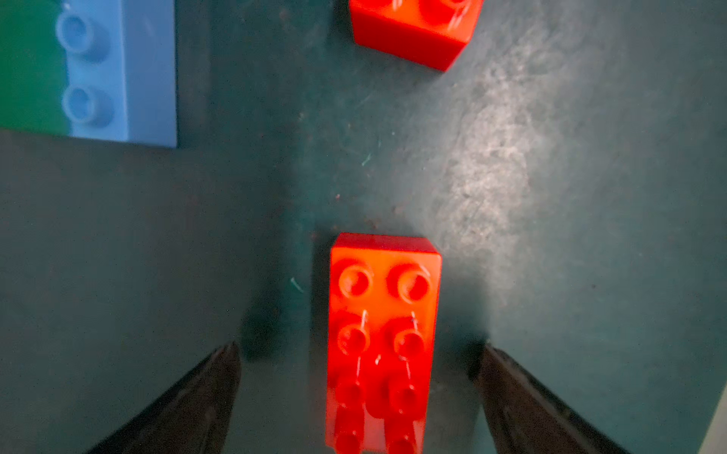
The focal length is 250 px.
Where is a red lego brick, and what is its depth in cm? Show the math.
Position in the image: (422, 30)
Edge pixels: (354, 35), (472, 35)
Size in the image = 472 - 354 = 118 px
Real size ≈ 3.3 cm
Distance from the camera = focal length · real size / size in the image = 250 · 3.3 / 118 = 7.0 cm
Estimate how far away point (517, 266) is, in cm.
8.9
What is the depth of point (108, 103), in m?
0.068
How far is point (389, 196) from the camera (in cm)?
8.7
